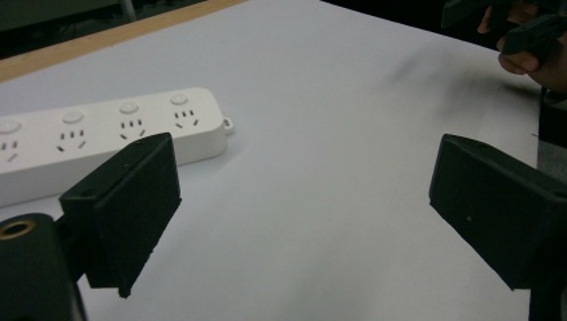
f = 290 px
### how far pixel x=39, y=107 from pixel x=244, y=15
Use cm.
34.8 centimeters

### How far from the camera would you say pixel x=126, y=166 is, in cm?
7.5 centimeters

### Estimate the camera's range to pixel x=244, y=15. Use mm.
511 millimeters

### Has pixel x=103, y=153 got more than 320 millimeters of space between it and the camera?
Nope

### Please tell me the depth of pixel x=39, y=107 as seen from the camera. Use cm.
29.2 centimeters

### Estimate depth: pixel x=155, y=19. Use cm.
47.9 centimeters

